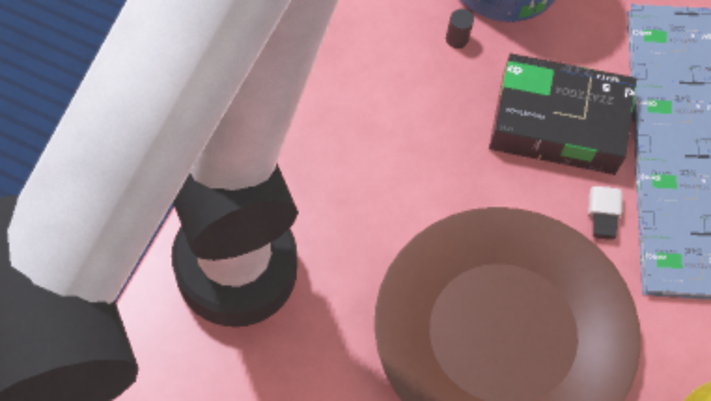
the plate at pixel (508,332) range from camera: 715 millimeters
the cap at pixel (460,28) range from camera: 792 millimeters
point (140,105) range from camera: 356 millimeters
